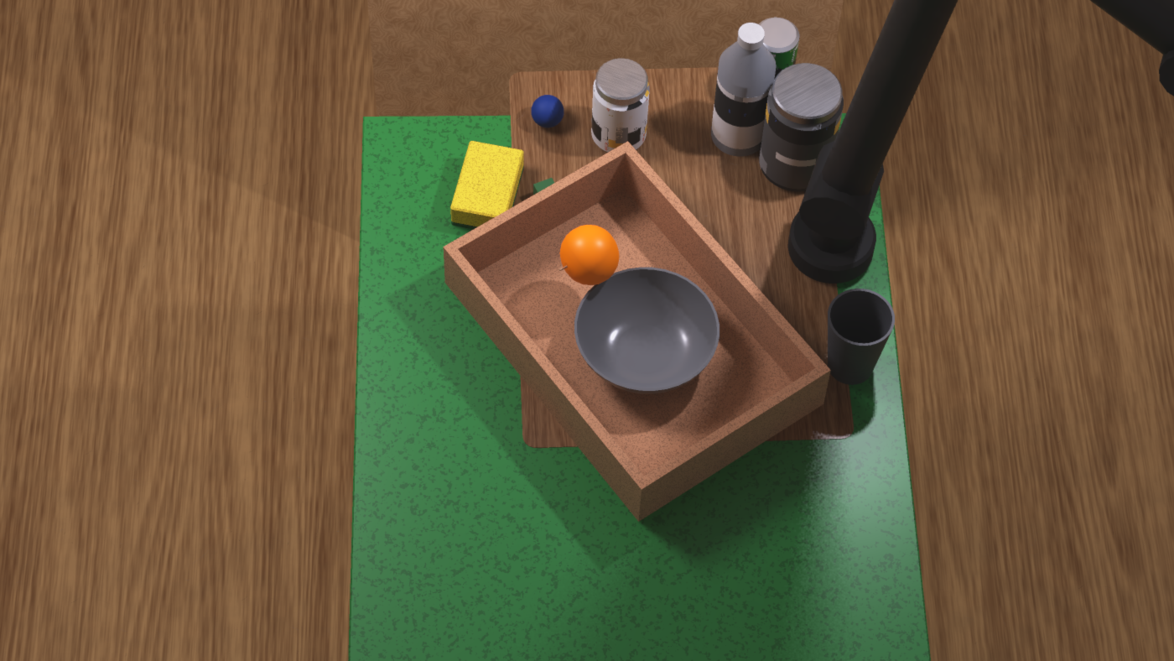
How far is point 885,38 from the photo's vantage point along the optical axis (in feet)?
8.230

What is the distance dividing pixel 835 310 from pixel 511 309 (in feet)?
1.230

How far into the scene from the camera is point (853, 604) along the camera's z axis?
2.639 m

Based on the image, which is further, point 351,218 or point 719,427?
point 351,218

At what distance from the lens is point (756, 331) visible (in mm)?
2794

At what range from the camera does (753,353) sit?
2798 mm

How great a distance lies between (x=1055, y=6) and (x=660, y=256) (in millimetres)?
1484

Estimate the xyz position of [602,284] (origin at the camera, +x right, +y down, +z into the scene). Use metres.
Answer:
(0.018, -0.052, 2.787)

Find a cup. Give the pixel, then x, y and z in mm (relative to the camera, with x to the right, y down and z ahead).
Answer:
(857, 334), at (308, 4, 2787)

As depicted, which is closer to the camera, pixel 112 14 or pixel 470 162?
pixel 470 162

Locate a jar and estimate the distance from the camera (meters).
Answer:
(799, 123), 2.807 meters

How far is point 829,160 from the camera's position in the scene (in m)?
2.717

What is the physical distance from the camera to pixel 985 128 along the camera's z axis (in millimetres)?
3956

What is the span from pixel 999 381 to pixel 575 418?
1201 millimetres

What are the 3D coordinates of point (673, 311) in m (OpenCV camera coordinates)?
(0.100, -0.022, 2.809)

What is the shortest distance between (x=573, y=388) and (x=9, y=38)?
1642mm

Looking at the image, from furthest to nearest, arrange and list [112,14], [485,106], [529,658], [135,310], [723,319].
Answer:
[112,14]
[135,310]
[485,106]
[723,319]
[529,658]

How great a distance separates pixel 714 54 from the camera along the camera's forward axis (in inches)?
133.58

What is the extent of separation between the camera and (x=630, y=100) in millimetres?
2853
